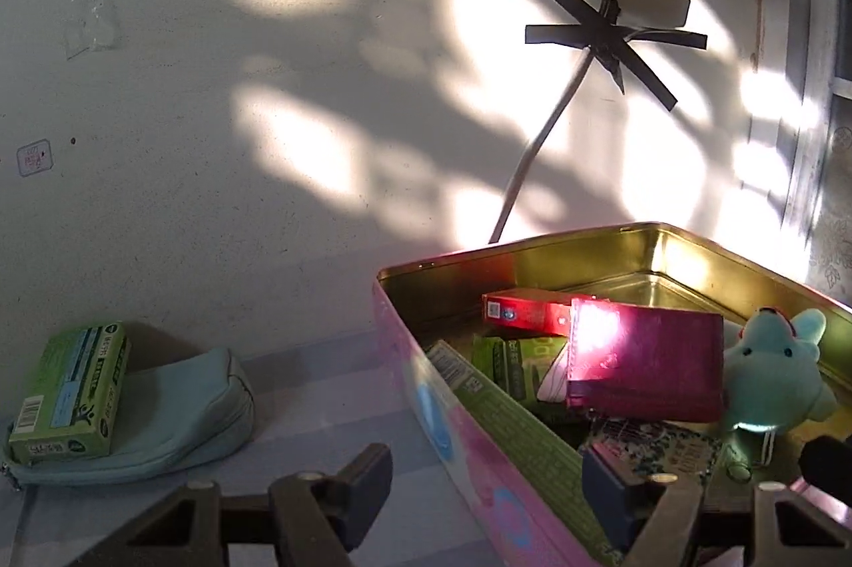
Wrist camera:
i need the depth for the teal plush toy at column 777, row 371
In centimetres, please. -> Approx. 27.4 centimetres
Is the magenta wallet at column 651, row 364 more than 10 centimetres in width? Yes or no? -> No
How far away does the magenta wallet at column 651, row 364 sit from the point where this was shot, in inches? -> Approx. 11.3 inches
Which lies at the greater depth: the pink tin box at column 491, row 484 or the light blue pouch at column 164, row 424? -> The light blue pouch
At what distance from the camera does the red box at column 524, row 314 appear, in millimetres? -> Approx. 384 millimetres
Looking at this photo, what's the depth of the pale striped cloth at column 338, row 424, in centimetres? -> Approx. 32.2 centimetres
